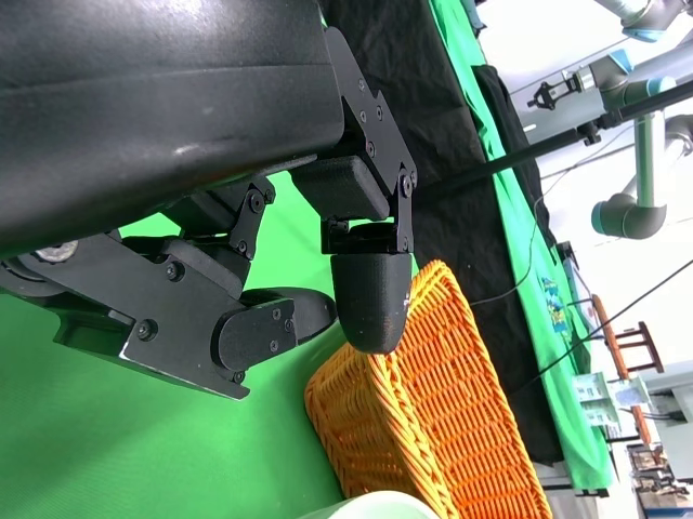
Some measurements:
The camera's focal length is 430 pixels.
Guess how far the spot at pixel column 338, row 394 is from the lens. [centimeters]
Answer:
26.6 centimetres
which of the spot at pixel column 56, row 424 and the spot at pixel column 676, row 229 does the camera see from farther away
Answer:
The spot at pixel column 676, row 229
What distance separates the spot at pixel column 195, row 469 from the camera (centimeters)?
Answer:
20.9 centimetres
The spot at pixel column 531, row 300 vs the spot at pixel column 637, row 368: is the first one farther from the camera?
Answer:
No
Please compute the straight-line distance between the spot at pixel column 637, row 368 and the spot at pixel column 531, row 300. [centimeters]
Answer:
43.7 centimetres
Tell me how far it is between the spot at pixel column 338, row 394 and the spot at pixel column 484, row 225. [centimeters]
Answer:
62.2 centimetres
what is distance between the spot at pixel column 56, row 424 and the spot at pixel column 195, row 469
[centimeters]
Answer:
7.0 centimetres
